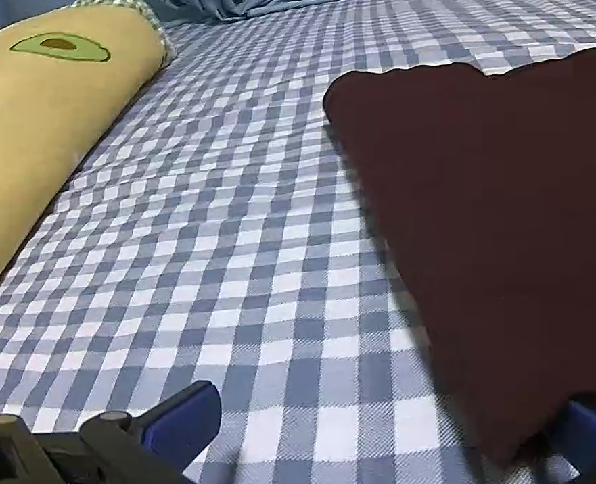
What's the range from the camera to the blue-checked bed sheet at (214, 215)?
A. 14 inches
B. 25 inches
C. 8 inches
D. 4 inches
A
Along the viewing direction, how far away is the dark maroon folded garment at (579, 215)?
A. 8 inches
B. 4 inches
A
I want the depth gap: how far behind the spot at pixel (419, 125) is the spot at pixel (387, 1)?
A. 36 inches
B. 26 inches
B
